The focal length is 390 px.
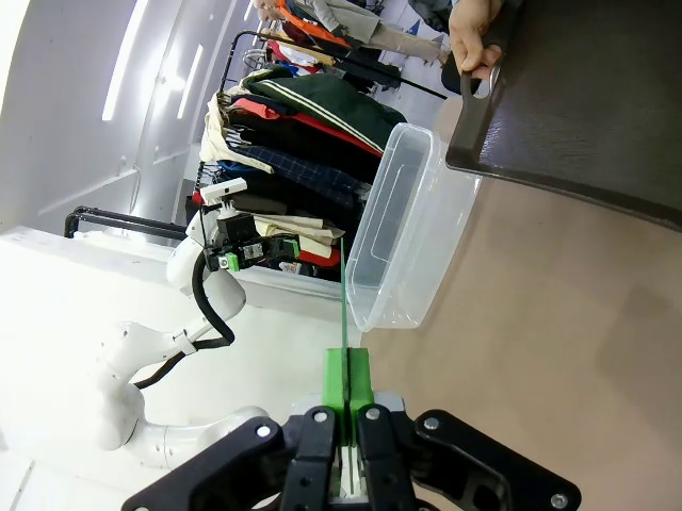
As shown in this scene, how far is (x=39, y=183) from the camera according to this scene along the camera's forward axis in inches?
71.88

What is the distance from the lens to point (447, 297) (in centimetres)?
57.2

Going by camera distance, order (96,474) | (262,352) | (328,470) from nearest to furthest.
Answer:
(328,470) → (262,352) → (96,474)

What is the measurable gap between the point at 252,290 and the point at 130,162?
2.497m

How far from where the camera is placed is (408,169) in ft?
2.177

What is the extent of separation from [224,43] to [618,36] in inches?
242.78

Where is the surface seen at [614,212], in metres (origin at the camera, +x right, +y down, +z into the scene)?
(0.260, -0.050, 0.300)

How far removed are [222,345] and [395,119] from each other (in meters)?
1.279

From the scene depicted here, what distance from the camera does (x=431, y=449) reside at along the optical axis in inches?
3.76

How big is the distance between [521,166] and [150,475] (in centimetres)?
279.3

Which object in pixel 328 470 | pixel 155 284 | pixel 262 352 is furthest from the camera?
pixel 262 352

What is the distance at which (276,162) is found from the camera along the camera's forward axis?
1.628 m

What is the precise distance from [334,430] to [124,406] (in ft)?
2.637

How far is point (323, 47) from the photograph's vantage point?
9.532 ft

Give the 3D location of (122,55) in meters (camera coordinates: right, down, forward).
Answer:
(-1.725, -1.642, 2.354)

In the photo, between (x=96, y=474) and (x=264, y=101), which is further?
(x=96, y=474)

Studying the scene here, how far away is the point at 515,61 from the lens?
15.17 inches

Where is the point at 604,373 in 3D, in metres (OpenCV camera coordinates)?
(0.232, 0.096, 0.274)

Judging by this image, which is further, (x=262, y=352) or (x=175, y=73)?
(x=175, y=73)

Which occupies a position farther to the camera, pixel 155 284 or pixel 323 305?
pixel 323 305

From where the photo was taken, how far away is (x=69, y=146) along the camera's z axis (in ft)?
6.848

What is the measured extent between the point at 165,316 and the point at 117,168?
7.163ft

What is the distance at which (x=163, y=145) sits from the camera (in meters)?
4.343
